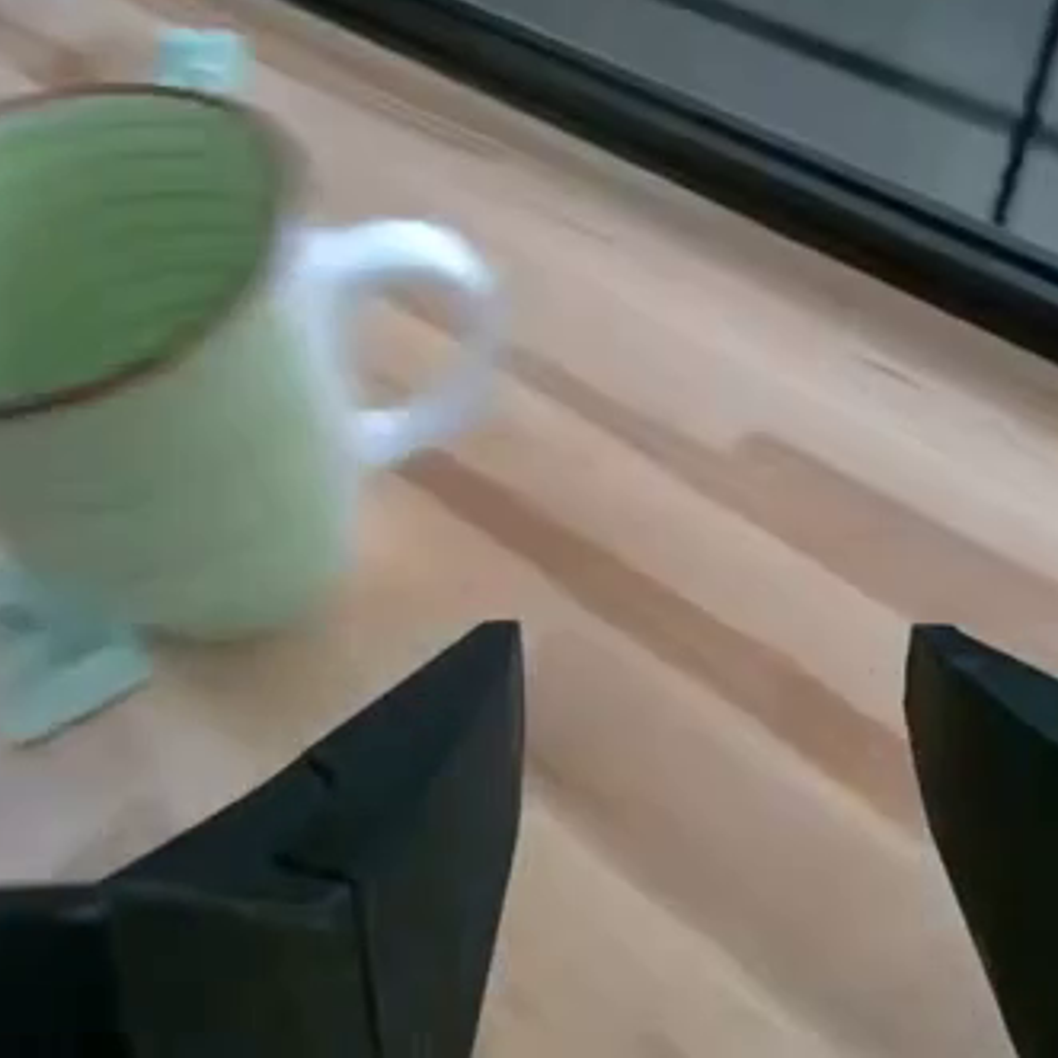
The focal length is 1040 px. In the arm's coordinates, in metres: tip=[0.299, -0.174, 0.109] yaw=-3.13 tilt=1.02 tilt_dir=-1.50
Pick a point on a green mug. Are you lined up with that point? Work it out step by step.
Green mug: at (78, 305)
Where the gripper would land if lowered straight down: (743, 952)
Gap right in the image: about -0.131 m
Gap up in the image: about 0.109 m
Image right, in the arm's axes = (cos(yaw), sin(yaw)) = (cos(-3.13), sin(-3.13)) = (-1.000, -0.012)
Image up, in the arm's axes = (-sin(yaw), cos(yaw)) = (0.012, -1.000)
Move = gap right * image right + gap up * image up = -0.131 * (-1.000, -0.012) + 0.109 * (0.012, -1.000) = (0.132, -0.107) m
New position = tip + move = (0.299, -0.174) + (0.132, -0.107) = (0.431, -0.281) m
Distance to move = sqrt(0.132^2 + (-0.107)^2) = 0.170 m
Lined up (within 0.02 m)? 0.170 >= 0.02, so no
